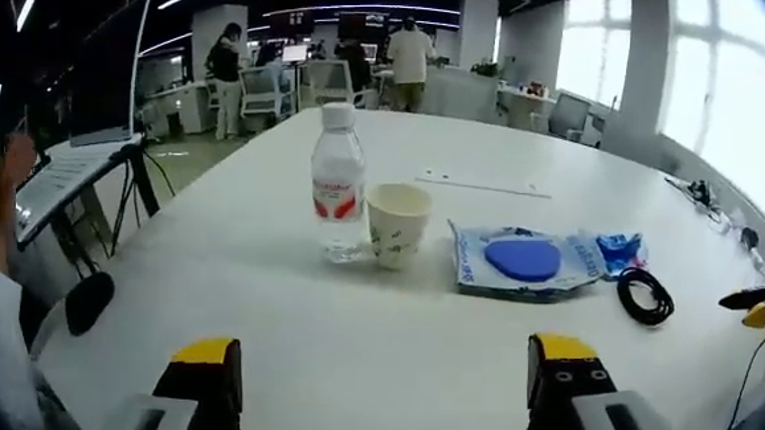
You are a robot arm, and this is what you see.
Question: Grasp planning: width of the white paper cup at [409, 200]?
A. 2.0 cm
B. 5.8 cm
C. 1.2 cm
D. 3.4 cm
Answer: B. 5.8 cm

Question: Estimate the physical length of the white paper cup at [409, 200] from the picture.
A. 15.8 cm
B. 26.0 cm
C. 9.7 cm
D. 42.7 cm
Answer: C. 9.7 cm

